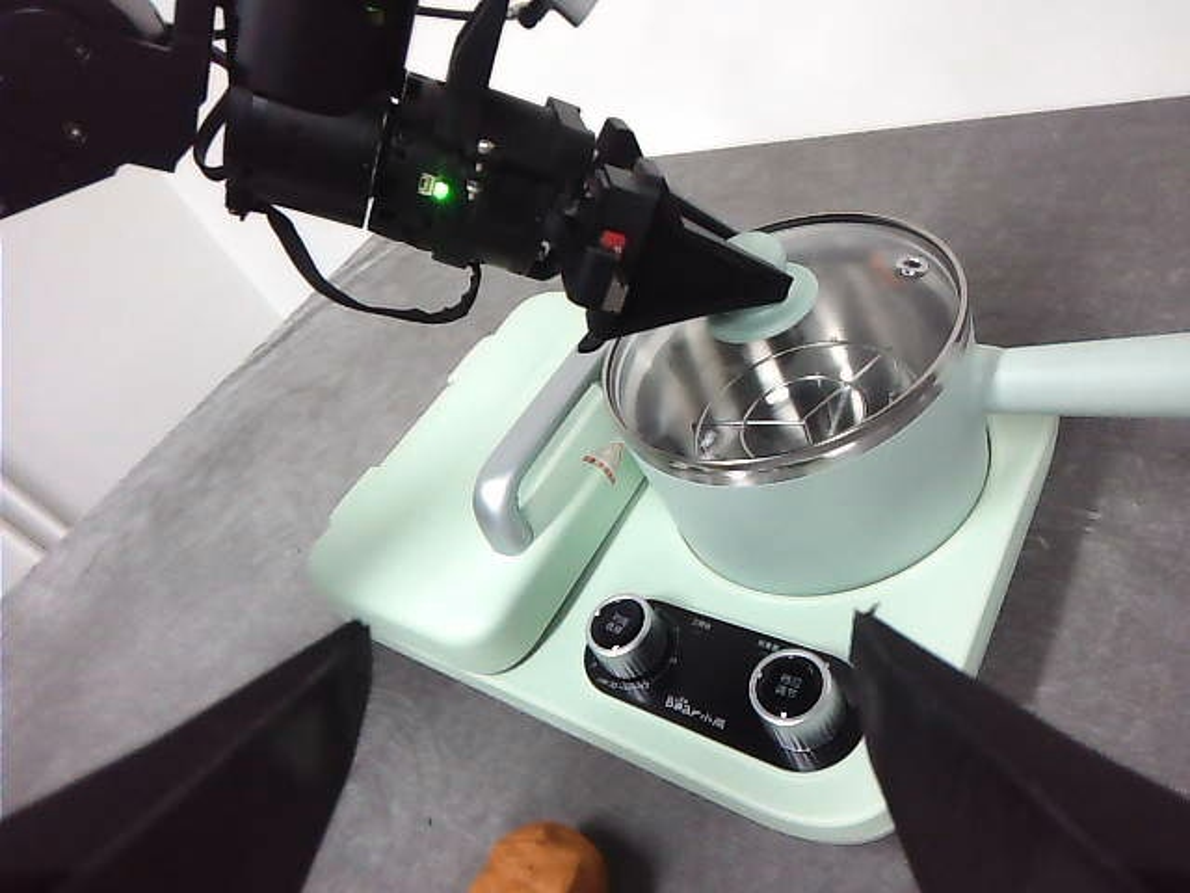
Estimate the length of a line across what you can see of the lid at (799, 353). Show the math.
True size ≈ 15.2 cm
Opposite edges: (655, 466), (941, 244)
Apparent size = √((941 − 655)² + (466 − 244)²) = 362 px
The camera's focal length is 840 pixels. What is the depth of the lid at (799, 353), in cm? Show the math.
Distance = focal length × true size / apparent size = 840 × 15.2 / 362 = 35.3 cm
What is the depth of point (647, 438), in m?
0.367
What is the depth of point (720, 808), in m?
0.382
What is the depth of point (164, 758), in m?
0.083
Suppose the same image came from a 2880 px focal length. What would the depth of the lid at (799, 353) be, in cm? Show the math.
Distance = focal length × true size / apparent size = 2880 × 15.2 / 362 = 120.9 cm
